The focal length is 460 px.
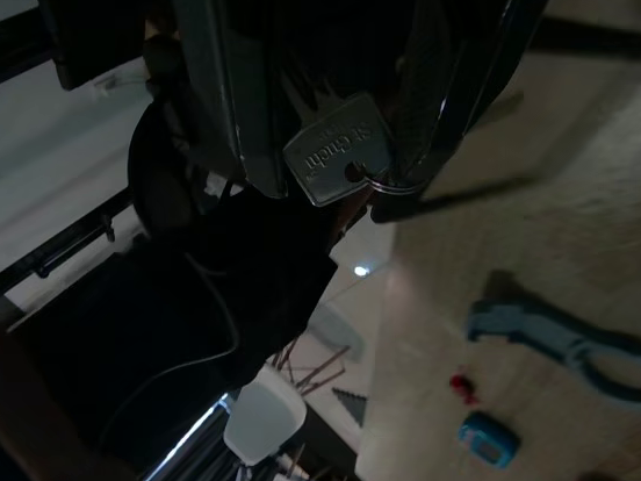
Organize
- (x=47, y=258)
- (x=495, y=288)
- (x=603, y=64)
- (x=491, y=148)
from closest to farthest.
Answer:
(x=603, y=64) → (x=491, y=148) → (x=495, y=288) → (x=47, y=258)

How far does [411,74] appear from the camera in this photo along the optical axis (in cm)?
8.7

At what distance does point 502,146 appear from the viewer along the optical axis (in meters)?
0.284

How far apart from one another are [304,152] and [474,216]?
25.8 centimetres

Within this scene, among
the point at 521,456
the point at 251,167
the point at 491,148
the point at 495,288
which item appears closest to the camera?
the point at 251,167

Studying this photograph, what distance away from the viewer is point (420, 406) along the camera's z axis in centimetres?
57.6

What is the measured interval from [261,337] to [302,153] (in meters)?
0.674

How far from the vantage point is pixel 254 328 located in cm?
71.2

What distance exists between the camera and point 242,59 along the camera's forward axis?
65 mm

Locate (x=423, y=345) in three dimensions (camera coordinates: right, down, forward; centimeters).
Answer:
(10.7, 10.9, 48.5)

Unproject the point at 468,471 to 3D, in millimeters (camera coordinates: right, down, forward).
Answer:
(193, 301, 608)

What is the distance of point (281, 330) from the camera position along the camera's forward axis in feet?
2.557

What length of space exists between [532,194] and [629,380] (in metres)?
0.160

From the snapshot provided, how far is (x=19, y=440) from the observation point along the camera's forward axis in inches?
18.86

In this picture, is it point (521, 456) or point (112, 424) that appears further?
point (112, 424)

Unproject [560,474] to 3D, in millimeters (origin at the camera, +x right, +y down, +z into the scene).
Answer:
(241, 236, 472)

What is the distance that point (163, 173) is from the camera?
35.23 inches

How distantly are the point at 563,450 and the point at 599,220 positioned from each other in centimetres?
27.8

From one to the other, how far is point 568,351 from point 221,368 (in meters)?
0.514

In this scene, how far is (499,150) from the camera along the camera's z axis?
28.7 cm

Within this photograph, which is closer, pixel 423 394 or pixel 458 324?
pixel 458 324

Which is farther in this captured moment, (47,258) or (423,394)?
(47,258)
